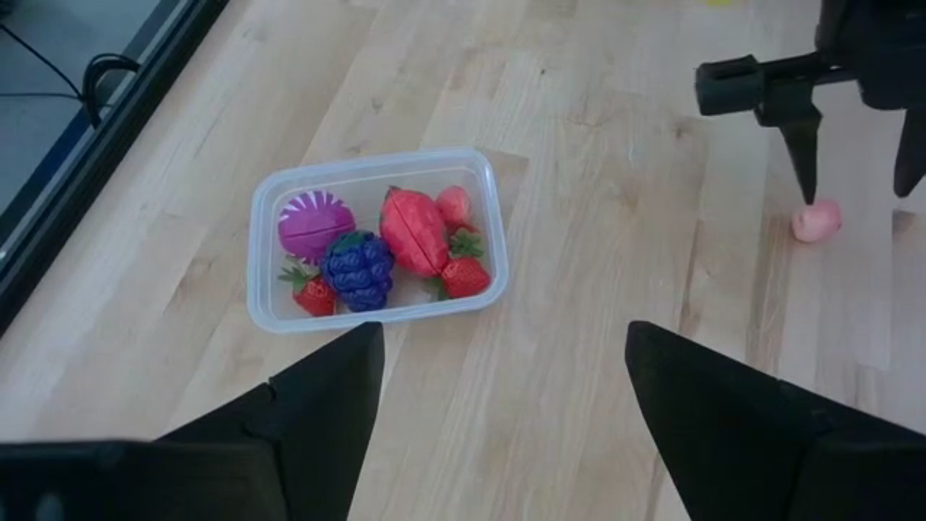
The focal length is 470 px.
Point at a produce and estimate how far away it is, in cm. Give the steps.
Pixel: (358, 261)
Edges: (338, 239), (385, 298)
Apparent span = sqrt((385 - 338)**2 + (298 - 239)**2) = 75 px
Actual span ~ 5.1 cm
Depth = focal length * actual span / apparent span = 470 * 5.1 / 75 = 32.0 cm
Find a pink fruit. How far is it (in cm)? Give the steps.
Pixel: (316, 217)
Edges: (284, 248), (339, 199)
Apparent span = sqrt((339 - 284)**2 + (248 - 199)**2) = 74 px
Actual span ~ 5.3 cm
Depth = focal length * actual span / apparent span = 470 * 5.3 / 74 = 33.7 cm
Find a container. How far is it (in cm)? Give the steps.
Pixel: (426, 171)
Edges: (249, 256), (501, 224)
Apparent span = sqrt((501 - 249)**2 + (256 - 224)**2) = 254 px
Actual span ~ 17.3 cm
Depth = focal length * actual span / apparent span = 470 * 17.3 / 254 = 32.0 cm
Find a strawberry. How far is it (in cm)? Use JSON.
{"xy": [313, 294], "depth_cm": 32.8}
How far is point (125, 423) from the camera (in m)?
0.33
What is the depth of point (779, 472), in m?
0.06
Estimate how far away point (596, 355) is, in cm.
33.4
